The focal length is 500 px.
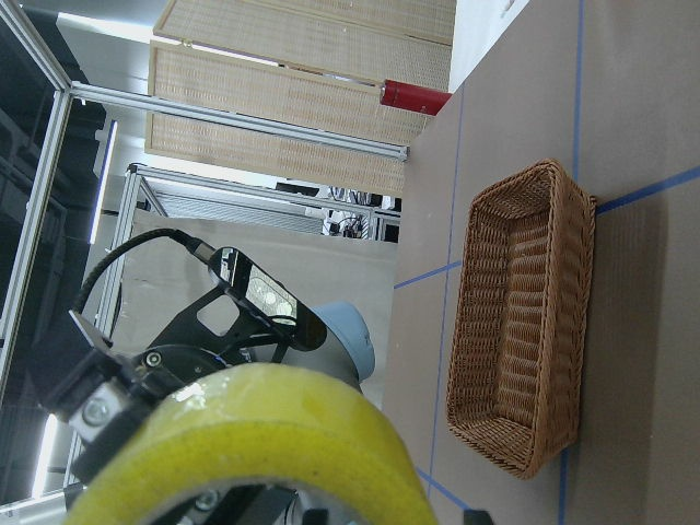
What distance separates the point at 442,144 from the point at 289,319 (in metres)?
0.902

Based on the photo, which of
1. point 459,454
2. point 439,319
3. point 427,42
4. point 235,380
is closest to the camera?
point 235,380

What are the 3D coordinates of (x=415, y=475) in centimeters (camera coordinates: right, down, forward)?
(2.0, 6.5, 15.3)

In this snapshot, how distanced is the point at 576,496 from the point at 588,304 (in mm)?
202

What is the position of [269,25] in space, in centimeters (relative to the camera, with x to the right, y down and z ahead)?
(-31.3, -91.4, 195.8)

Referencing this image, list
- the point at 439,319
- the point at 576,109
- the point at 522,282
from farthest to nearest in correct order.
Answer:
the point at 439,319 → the point at 522,282 → the point at 576,109

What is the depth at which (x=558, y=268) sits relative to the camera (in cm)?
51.8

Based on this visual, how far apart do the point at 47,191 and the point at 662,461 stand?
1322 mm

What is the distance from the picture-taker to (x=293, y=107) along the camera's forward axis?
72.61 inches

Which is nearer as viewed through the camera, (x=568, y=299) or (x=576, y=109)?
(x=568, y=299)

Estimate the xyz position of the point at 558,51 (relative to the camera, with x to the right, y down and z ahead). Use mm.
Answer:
(288, -289, 697)

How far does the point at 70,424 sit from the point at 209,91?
70.90 inches

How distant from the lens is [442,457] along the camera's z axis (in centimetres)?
88.7

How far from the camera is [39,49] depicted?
1.065 metres

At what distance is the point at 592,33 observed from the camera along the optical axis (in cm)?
62.4

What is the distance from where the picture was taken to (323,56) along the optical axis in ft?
6.389

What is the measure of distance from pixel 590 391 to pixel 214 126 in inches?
65.25

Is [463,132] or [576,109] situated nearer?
[576,109]

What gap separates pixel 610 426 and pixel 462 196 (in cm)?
56.3

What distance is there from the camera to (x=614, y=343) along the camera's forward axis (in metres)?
0.507

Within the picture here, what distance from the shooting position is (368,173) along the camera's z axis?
1.980 metres

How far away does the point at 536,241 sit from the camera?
663mm
